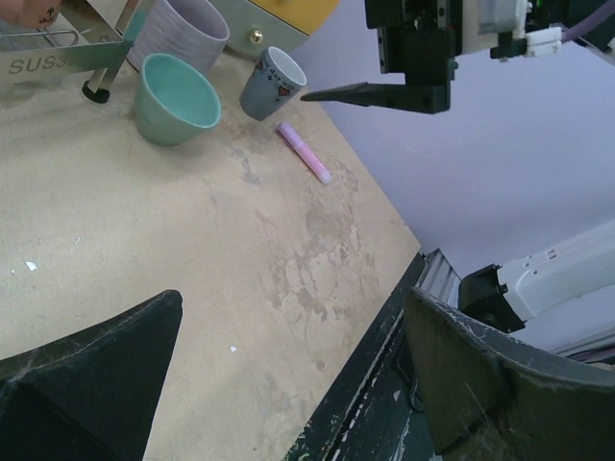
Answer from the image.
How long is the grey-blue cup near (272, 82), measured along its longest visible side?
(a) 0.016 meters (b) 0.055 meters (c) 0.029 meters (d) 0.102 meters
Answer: (d) 0.102 meters
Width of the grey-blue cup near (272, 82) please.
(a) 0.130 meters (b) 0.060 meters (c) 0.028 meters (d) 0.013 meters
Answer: (b) 0.060 meters
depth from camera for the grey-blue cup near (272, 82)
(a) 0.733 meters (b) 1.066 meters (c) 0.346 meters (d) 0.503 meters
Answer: (d) 0.503 meters
